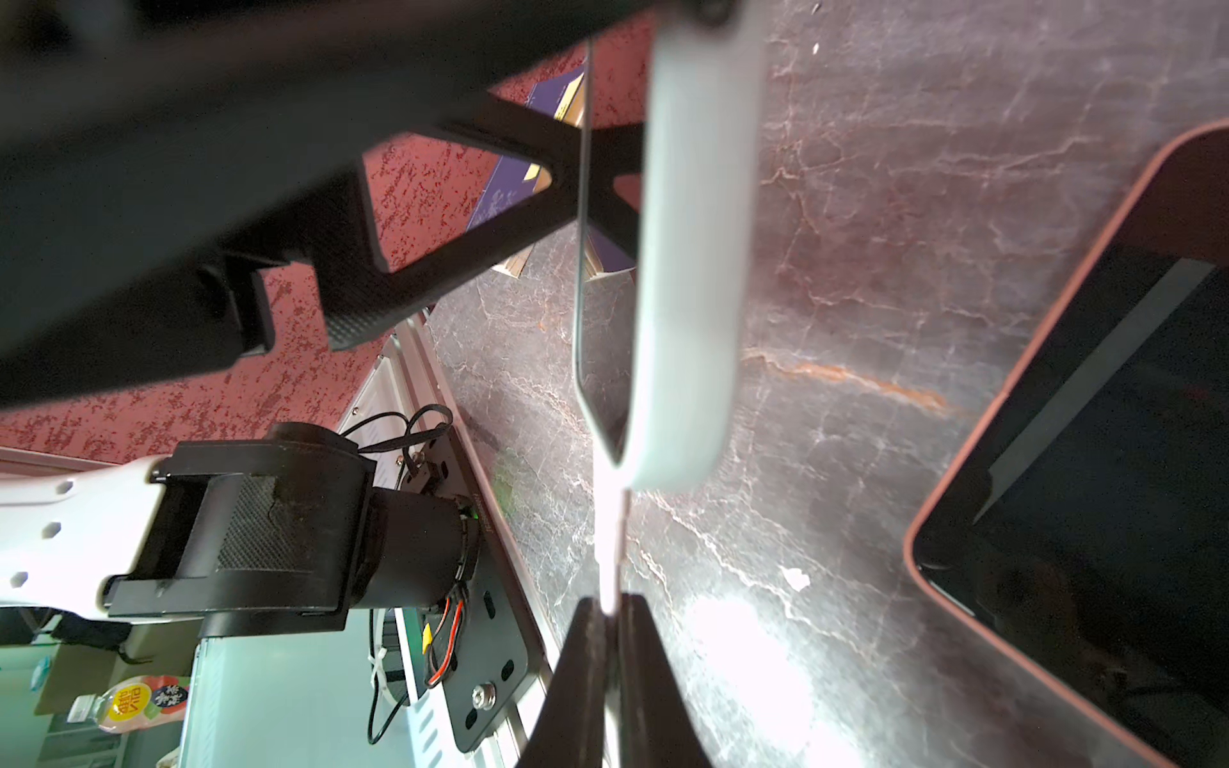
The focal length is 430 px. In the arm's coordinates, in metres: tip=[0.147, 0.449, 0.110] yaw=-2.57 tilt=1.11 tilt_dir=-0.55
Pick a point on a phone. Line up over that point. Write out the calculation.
Phone: at (1069, 539)
Where the gripper would land: (780, 621)
Error right in the picture: about 0.084 m
Error up in the picture: about 0.020 m
Picture right, in the arm's axes = (cos(yaw), sin(yaw)) = (cos(-2.57), sin(-2.57)) = (-0.841, -0.541)
Picture up, in the arm's axes = (-sin(yaw), cos(yaw)) = (0.541, -0.841)
Move = error right * picture right + error up * picture up = 0.084 * (-0.841, -0.541) + 0.020 * (0.541, -0.841) = (-0.060, -0.062) m
Target = tip + move = (0.147, 0.449) + (-0.060, -0.062) = (0.087, 0.387) m
Length of the move = sqrt((-0.060)^2 + (-0.062)^2) = 0.086 m
Already lined up (within 0.02 m)? 0.086 >= 0.02, so no
